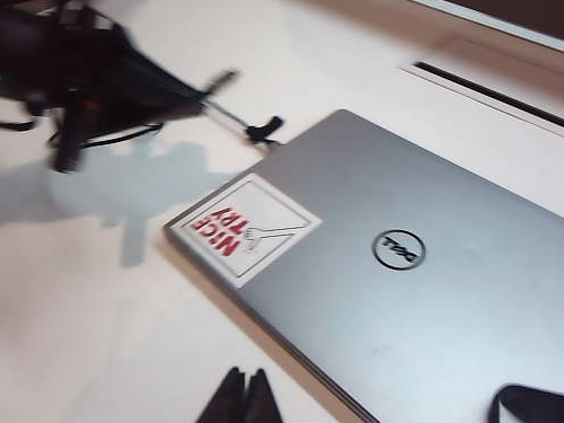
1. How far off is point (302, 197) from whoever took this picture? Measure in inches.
about 17.5 in
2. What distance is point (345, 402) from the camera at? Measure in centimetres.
about 33.0 cm
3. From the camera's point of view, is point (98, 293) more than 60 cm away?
no
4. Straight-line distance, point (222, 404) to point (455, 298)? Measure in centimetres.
about 31.0 cm
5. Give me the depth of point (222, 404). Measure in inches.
about 3.4 in
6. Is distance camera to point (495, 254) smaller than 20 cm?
no
